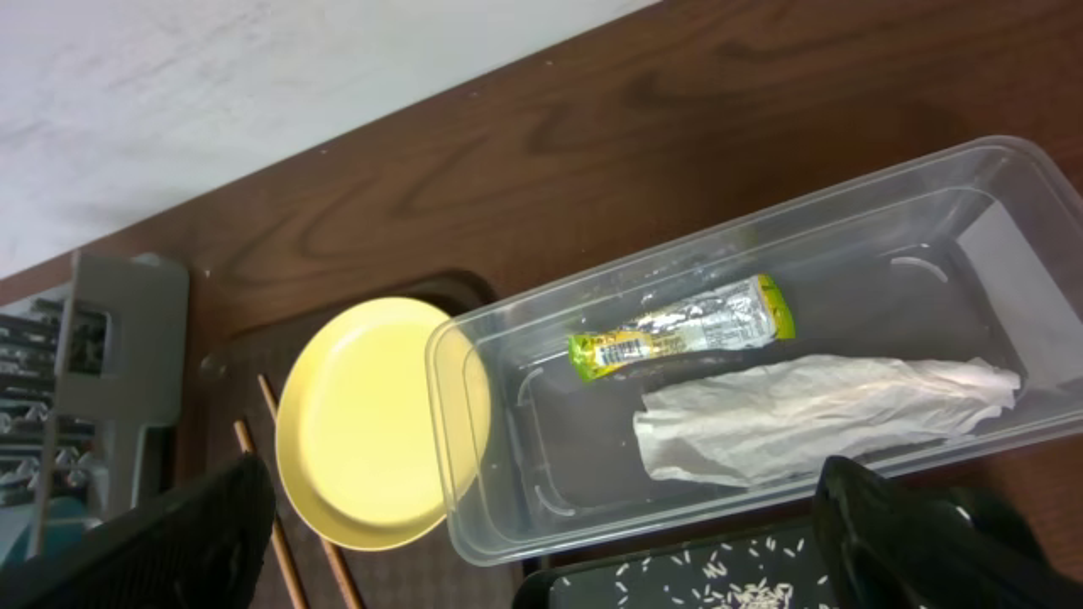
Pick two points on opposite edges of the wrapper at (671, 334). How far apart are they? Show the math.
Real span ~ 13.2 cm
Opposite edges: (572, 362), (786, 303)
Apparent span = sqrt((786 - 572)**2 + (362 - 303)**2) = 222 px
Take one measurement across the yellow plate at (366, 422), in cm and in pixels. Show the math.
Real span ~ 18.5 cm
Opposite edges: (357, 548), (363, 303)
Apparent span = sqrt((363 - 357)**2 + (548 - 303)**2) = 245 px
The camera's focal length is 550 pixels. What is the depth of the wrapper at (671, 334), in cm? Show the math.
Depth = focal length * real span / apparent span = 550 * 13.2 / 222 = 32.7 cm
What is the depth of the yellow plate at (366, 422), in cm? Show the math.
Depth = focal length * real span / apparent span = 550 * 18.5 / 245 = 41.5 cm
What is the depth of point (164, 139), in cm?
49.9
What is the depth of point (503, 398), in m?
0.39
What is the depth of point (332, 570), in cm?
40.8
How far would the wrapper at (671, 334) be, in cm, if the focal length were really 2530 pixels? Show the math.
Depth = focal length * real span / apparent span = 2530 * 13.2 / 222 = 150.4 cm
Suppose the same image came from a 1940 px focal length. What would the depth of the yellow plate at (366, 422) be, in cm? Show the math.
Depth = focal length * real span / apparent span = 1940 * 18.5 / 245 = 146.5 cm
